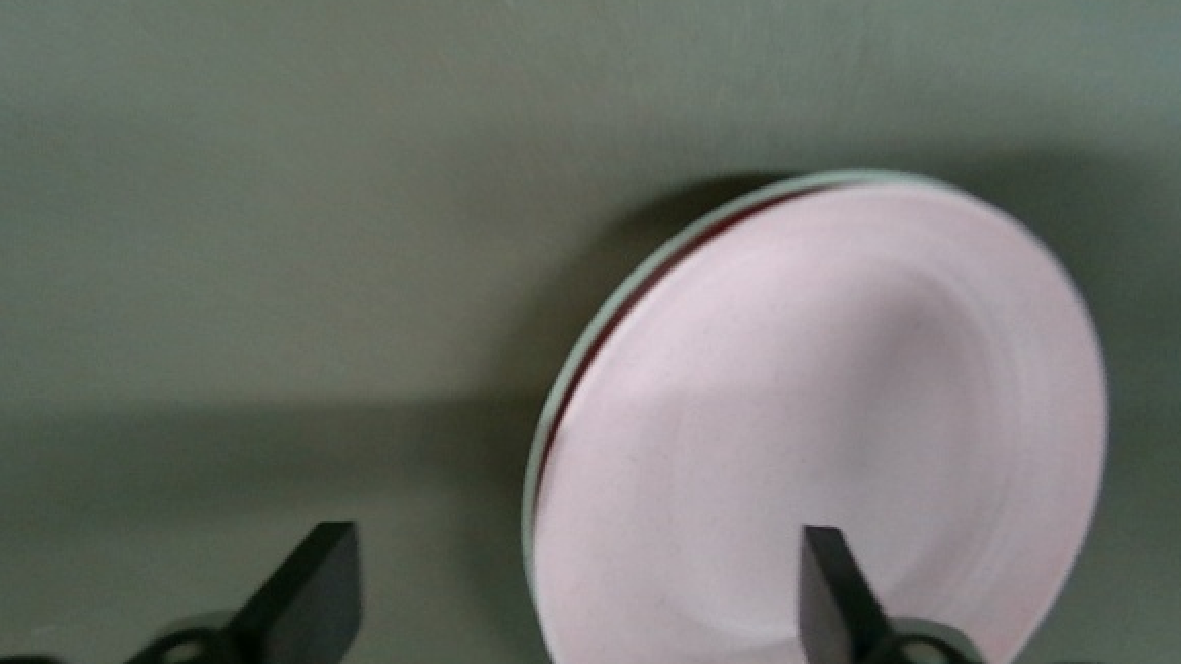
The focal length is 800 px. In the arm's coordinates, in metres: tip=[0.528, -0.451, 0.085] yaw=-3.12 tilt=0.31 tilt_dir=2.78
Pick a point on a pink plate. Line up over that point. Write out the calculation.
Pink plate: pixel (825, 464)
Where the gripper would land: (539, 486)
Offset right in the image ≈ 0.096 m
Offset up in the image ≈ -0.018 m, ignoring height (the point only appears above the landing spot because of the viewpoint)
Image right, in the arm's axes = (cos(yaw), sin(yaw)) = (cos(-3.12), sin(-3.12)) = (-1.000, -0.022)
Image up, in the arm's axes = (-sin(yaw), cos(yaw)) = (0.022, -1.000)
Move = offset right · image right + offset up · image up = 0.096 · (-1.000, -0.022) + (-0.018) · (0.022, -1.000) = (-0.096, 0.016) m
Target = tip + move = (0.528, -0.451) + (-0.096, 0.016) = (0.432, -0.435) m
Distance to move = √((-0.096)² + 0.016²) = 0.097 m
Already lined up (within 0.02 m)? 0.097 ≥ 0.02, so no
